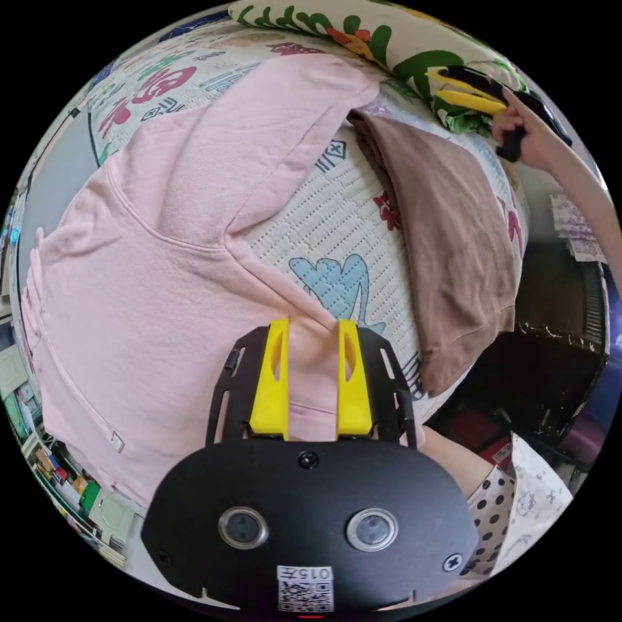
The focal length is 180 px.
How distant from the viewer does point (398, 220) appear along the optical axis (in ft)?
0.708

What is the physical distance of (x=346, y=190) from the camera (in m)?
0.179

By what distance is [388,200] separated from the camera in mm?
207

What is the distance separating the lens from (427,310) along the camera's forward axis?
0.817ft

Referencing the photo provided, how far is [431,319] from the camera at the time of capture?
0.250 metres

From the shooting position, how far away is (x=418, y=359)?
27.5 cm

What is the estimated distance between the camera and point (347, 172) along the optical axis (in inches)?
7.19

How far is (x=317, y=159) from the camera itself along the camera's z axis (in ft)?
0.542
